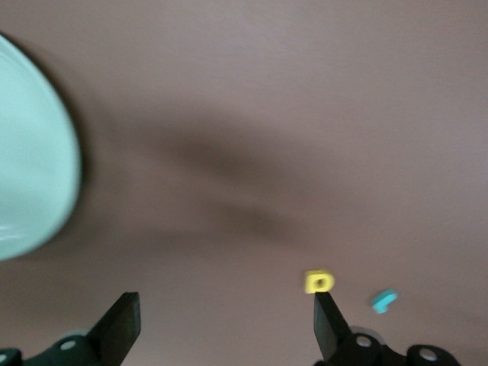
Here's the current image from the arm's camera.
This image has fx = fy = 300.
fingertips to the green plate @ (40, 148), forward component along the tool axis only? 8.4cm
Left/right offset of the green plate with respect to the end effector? Left by 15.9cm
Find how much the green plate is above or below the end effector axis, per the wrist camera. Up by 8.6cm
